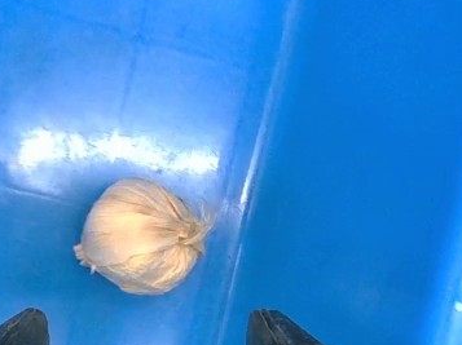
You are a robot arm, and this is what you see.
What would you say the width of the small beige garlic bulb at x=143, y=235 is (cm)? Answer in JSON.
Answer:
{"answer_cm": 4.4}
